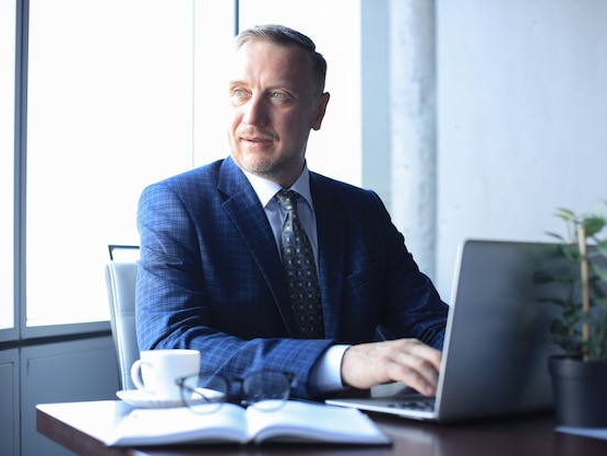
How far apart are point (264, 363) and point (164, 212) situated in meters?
0.62

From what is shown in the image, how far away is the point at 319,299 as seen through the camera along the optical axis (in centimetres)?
191

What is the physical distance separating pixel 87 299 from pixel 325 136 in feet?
5.64

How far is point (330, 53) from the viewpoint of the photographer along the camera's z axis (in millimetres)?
3985

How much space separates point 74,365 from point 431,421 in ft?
5.35

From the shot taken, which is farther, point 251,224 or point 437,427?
point 251,224

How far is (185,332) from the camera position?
151 cm

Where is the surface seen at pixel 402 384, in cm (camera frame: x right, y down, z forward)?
(21, 33, 157)

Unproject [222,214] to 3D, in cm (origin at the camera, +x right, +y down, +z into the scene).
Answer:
(-20, -3, 187)

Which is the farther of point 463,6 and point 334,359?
point 463,6

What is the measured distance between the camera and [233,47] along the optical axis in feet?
6.84

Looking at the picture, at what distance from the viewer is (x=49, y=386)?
7.71 ft

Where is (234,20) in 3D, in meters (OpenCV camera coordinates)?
(-0.32, -0.95, 3.46)

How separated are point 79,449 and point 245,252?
83 centimetres

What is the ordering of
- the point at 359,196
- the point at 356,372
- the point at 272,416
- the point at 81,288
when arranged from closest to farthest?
the point at 272,416
the point at 356,372
the point at 359,196
the point at 81,288

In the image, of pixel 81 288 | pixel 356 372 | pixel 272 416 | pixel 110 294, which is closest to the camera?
pixel 272 416

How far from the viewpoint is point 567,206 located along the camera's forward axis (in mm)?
3357

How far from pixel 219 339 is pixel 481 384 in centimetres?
55

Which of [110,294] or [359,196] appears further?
[359,196]

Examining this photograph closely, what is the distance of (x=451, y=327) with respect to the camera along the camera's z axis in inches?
40.7

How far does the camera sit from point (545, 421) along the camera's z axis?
117cm

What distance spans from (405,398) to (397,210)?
100 inches

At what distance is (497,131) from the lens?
140 inches
